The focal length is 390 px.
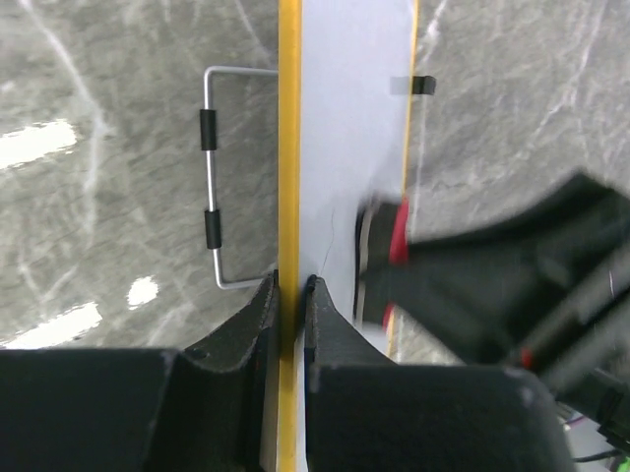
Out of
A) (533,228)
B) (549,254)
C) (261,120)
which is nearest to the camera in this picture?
(549,254)

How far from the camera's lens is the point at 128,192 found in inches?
9.55

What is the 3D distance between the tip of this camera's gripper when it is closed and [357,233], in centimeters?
5.4

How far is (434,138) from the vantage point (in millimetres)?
346

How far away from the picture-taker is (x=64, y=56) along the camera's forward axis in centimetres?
21.2

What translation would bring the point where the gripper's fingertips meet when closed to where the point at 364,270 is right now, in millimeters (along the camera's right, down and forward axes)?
(32, -1, 48)

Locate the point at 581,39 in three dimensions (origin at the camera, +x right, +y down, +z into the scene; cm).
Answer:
(28.6, -21.3, 40.7)

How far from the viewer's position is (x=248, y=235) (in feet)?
0.939

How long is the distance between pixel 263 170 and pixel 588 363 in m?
0.219

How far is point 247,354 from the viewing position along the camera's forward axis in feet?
0.246

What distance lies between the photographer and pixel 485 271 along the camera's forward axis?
0.585 feet

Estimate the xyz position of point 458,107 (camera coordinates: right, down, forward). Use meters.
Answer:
(0.132, -0.120, 0.350)

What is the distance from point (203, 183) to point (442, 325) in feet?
0.578

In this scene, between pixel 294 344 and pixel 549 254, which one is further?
pixel 549 254

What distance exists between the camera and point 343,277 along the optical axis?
17.9 centimetres

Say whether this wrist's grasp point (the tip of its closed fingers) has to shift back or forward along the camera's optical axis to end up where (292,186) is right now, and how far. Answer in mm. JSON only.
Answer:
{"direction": "back", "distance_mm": 28}

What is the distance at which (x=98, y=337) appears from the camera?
0.835ft

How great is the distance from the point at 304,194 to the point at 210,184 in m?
0.152

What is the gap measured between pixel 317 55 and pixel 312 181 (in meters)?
0.041

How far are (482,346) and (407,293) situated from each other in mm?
45

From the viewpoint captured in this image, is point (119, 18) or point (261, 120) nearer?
point (119, 18)

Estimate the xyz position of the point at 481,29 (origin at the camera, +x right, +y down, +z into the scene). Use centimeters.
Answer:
(15.1, -18.8, 34.2)

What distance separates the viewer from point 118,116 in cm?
23.0

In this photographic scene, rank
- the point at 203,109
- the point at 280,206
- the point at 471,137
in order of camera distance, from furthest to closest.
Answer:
the point at 471,137 → the point at 203,109 → the point at 280,206

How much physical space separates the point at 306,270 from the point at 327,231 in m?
0.023

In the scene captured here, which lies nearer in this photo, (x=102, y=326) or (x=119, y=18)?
(x=119, y=18)

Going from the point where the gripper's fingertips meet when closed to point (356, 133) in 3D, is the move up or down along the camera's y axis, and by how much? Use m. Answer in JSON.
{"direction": "up", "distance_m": 0.065}
